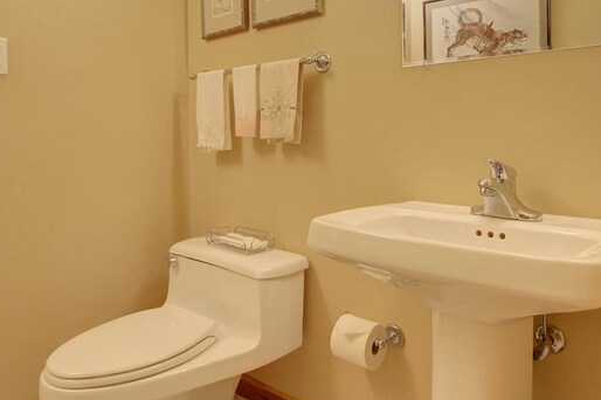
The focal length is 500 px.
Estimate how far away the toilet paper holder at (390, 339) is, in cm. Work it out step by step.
Endpoints: (372, 341), (405, 341)
True size ≈ 8.7 cm
Size in the image = 405 - 372 = 33 px
Depth = focal length × true size / size in the image = 500 × 8.7 / 33 = 131.8 cm
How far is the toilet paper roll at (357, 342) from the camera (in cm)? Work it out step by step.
Endpoints: (331, 332), (385, 351)
True size ≈ 14.6 cm
Size in the image = √((385 - 331)² + (351 - 332)²) = 57 px
Depth = focal length × true size / size in the image = 500 × 14.6 / 57 = 128.1 cm
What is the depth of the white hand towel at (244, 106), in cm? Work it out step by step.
Endpoints: (244, 66), (244, 138)
True size ≈ 23.8 cm
Size in the image = 138 - 66 = 72 px
Depth = focal length × true size / size in the image = 500 × 23.8 / 72 = 165.3 cm
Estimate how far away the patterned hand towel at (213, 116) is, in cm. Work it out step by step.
Endpoints: (210, 70), (215, 152)
True size ≈ 29.1 cm
Size in the image = √((215 - 210)² + (152 - 70)²) = 82 px
Depth = focal length × true size / size in the image = 500 × 29.1 / 82 = 177.4 cm
